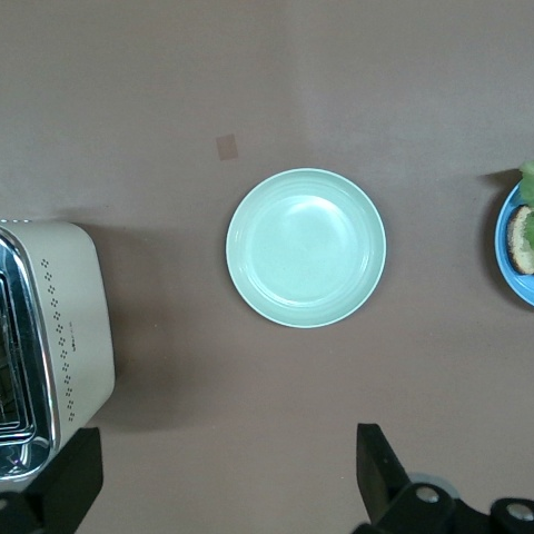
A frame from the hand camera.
- Tapping the toaster on its left edge sends it which way, away from the centre or toward the centre of the image?
= toward the centre
- If the image were rotated 180 degrees, which side would the toaster be on, left or right?
= right
